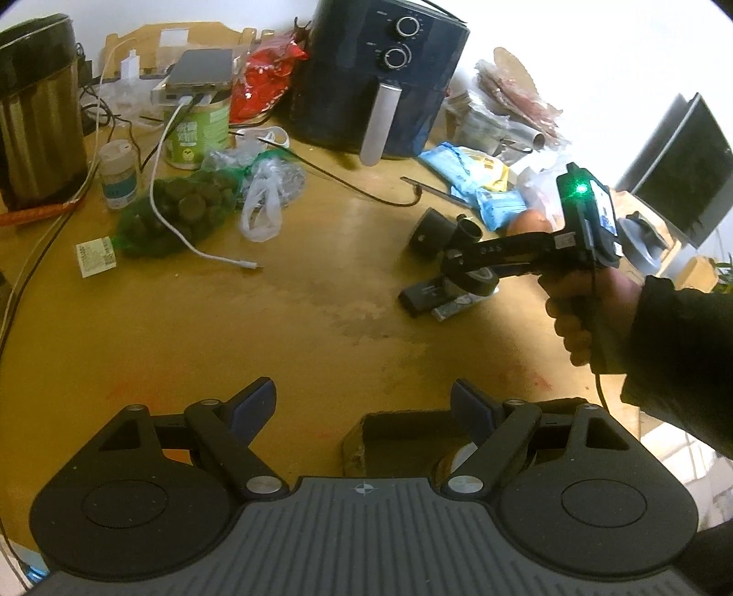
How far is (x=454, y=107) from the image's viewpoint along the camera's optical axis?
0.559 metres

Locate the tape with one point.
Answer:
[476,278]

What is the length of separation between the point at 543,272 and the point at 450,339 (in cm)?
12.8

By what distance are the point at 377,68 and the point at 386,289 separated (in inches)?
12.96

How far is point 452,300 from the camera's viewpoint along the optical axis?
385 mm

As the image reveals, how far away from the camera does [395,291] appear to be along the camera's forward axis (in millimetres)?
383

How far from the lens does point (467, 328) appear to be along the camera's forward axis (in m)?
0.384

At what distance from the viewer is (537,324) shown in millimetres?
426

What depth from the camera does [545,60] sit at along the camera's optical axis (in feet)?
2.188

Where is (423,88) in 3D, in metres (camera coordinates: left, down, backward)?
(-0.096, -0.342, -0.452)

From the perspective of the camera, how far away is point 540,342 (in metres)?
0.409

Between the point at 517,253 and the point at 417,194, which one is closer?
the point at 517,253

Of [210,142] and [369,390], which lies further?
[210,142]

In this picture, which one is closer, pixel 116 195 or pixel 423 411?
pixel 423 411

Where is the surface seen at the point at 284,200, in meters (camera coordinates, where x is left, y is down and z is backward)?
(0.099, -0.133, -0.410)

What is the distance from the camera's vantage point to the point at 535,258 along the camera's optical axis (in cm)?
27.6

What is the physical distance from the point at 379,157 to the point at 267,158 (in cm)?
16.8

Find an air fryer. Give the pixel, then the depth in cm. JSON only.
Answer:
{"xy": [380, 78], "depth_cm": 41.7}

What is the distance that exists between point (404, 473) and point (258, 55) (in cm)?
66.7
